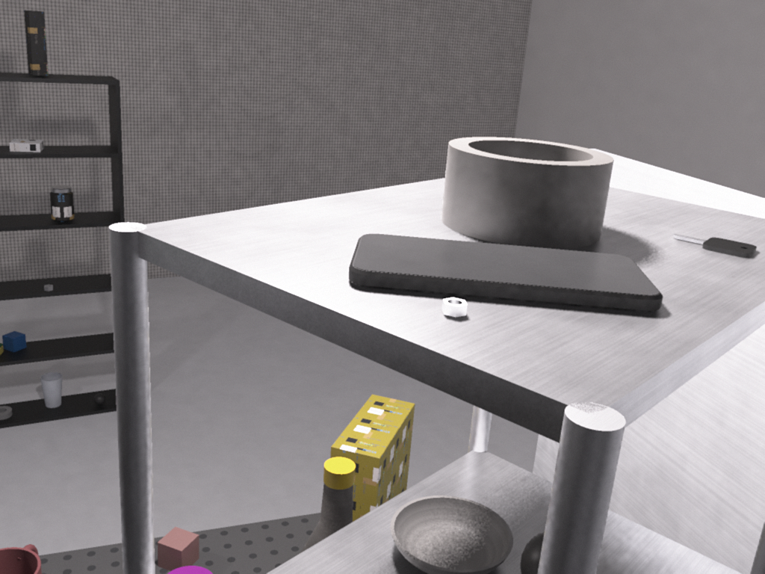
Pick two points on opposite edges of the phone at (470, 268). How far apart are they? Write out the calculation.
Physical size ≈ 14.3 cm
Opposite edges: (352, 258), (655, 285)
Apparent size = √((655 − 352)² + (285 − 258)²) = 304 px
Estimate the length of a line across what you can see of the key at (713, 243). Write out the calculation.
Physical size ≈ 4.7 cm
Opposite edges: (673, 236), (754, 252)
Apparent size = √((754 − 673)² + (252 − 236)²) = 83 px
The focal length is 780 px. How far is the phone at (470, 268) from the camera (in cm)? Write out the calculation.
Distance = focal length × physical size / apparent size = 780 × 14.3 / 304 = 36.7 cm
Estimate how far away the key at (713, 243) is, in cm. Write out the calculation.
Distance = focal length × physical size / apparent size = 780 × 4.7 / 83 = 44.2 cm
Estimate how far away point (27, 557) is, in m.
0.919
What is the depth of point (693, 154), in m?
3.718
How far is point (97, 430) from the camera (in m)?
2.655
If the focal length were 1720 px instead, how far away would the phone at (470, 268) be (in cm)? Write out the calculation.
Distance = focal length × physical size / apparent size = 1720 × 14.3 / 304 = 80.9 cm
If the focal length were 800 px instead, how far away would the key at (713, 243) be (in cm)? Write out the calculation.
Distance = focal length × physical size / apparent size = 800 × 4.7 / 83 = 45.3 cm
